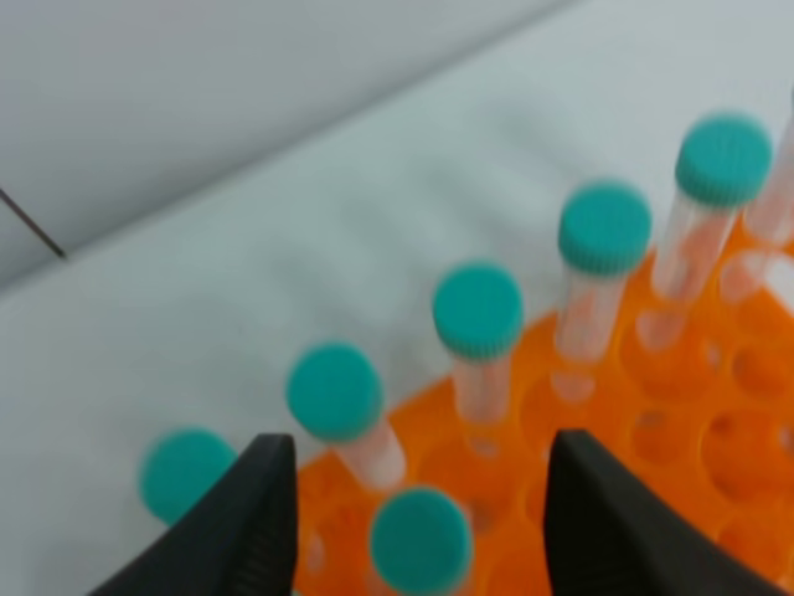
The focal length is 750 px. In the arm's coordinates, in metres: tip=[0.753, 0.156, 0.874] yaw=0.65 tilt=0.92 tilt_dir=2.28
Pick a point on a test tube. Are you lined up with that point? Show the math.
Test tube: at (335, 391)
Going straight down, the gripper lands: below the picture
Error right in the picture ≈ -0.018 m
Error up in the picture ≈ 0.025 m
Picture right, in the arm's axes = (cos(yaw), sin(yaw)) = (cos(0.65), sin(0.65)) = (0.796, 0.605)
Picture up, in the arm's axes = (-sin(yaw), cos(yaw)) = (-0.605, 0.796)
Move = error right · picture right + error up · picture up = -0.018 · (0.796, 0.605) + 0.025 · (-0.605, 0.796) = (-0.029, 0.009) m
New position = tip + move = (0.753, 0.156) + (-0.029, 0.009) = (0.724, 0.165) m
Distance to move = √((-0.029)² + 0.009²) = 0.030 m
Lined up (within 0.02 m)? 0.030 ≥ 0.02, so no
